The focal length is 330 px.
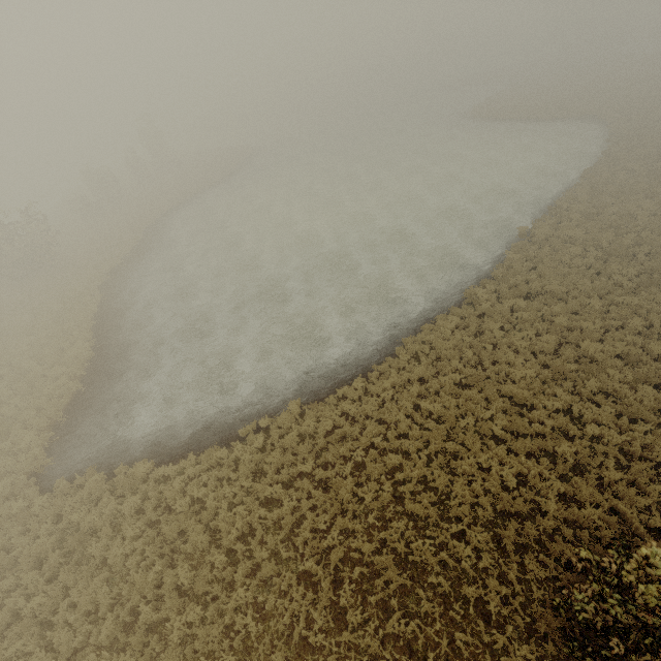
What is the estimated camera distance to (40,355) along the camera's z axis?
1953 cm

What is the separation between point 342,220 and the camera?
2872cm

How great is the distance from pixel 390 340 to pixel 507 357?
5.07 meters

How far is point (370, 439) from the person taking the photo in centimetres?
1170

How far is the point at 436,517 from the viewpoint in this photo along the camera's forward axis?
9906 millimetres

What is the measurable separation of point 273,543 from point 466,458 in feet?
22.0

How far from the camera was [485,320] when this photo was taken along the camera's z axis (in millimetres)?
15117

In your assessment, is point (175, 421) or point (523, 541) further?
point (175, 421)

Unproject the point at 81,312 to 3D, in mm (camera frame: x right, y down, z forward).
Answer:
(-17464, -1266, 23141)

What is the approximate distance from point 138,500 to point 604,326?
64.4 ft

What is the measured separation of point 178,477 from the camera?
1207 centimetres

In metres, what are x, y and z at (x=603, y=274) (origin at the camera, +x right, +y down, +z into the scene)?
(13.63, -2.81, 16.48)

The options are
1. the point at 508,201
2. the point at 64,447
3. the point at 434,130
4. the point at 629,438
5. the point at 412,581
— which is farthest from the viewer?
the point at 434,130

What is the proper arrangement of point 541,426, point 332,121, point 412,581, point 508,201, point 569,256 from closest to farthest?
point 412,581, point 541,426, point 569,256, point 508,201, point 332,121

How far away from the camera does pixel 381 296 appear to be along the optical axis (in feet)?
63.2

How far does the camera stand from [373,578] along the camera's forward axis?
9.16m

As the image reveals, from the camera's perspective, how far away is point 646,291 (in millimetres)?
15219

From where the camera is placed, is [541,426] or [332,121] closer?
[541,426]

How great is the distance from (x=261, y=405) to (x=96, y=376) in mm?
10355

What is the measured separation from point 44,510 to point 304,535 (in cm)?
981

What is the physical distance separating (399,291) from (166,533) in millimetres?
15437

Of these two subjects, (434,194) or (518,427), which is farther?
(434,194)
